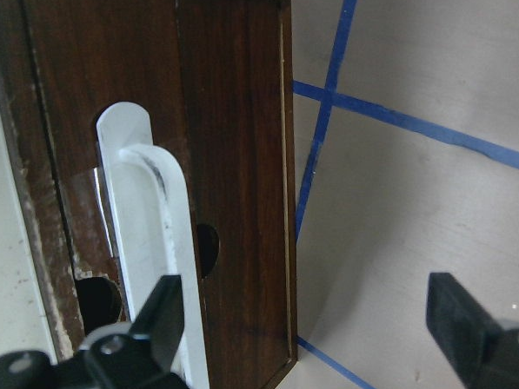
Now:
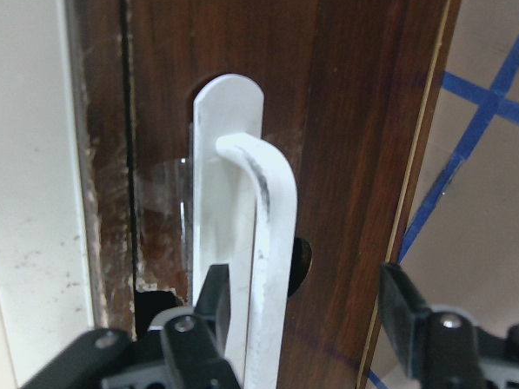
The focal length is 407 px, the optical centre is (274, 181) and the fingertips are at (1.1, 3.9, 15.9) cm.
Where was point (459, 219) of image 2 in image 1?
[329, 189]
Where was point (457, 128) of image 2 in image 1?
[311, 120]
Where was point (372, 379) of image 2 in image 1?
[301, 343]
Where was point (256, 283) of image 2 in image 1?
[168, 250]
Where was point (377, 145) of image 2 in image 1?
[252, 143]
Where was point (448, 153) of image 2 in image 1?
[309, 141]
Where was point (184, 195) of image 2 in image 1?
[101, 197]
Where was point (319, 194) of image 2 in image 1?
[213, 186]
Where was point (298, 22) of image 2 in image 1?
[165, 59]
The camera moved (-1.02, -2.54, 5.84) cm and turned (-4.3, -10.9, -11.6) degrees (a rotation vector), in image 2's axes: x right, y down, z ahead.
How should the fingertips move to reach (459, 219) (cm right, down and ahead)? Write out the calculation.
Match in image 1: (329, 189)
Lens distortion: small
Without the rotation = (329, 189) rotated by (4.3, 10.9, 11.6) degrees = (411, 178)
Disparity in x = 411 − 459 = -48 px
Pixels from centre = 411 − 274 = 137 px
Depth = (focal length × move right − pixels from centre × move ahead) / disparity = (407 × (-1.02) − 137 × 5.84) / (-48) = (-415.14 − 800.08) / (-48) = -1215.22 / (-48) = 25.3 cm
Right of the camera = (x − centre x) × depth / focal length = (459 − 274) × 25.3 / 407 = 11.5 cm
Down from the camera = (y − centre y) × depth / focal length = (219 − 181) × 25.3 / 407 = 2.4 cm
Offset = (right, down, depth) − fingertips = (11.5, 2.4, 25.3) − (1.1, 3.9, 15.9) = (10.4, -1.5, 9.4) cm
If I closed now, would that point be between the fingertips? no
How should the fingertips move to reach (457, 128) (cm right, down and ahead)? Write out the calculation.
Match in image 1: (311, 120)
Lens distortion: small
Without the rotation = (311, 120) rotated by (4.3, 10.9, 11.6) degrees = (408, 103)
Disparity in x = 408 − 457 = -49 px
Pixels from centre = 408 − 274 = 134 px
Depth = (focal length × move right − pixels from centre × move ahead) / disparity = (407 × (-1.02) − 134 × 5.84) / (-49) = (-415.14 − 782.56) / (-49) = -1197.7 / (-49) = 24.4 cm
Right of the camera = (x − centre x) × depth / focal length = (457 − 274) × 24.4 / 407 = 11.0 cm
Down from the camera = (y − centre y) × depth / focal length = (128 − 181) × 24.4 / 407 = -3.2 cm
Offset = (right, down, depth) − fingertips = (11.0, -3.2, 24.4) − (1.1, 3.9, 15.9) = (9.9, -7.1, 8.5) cm
If I closed now, would that point be between the fingertips? no
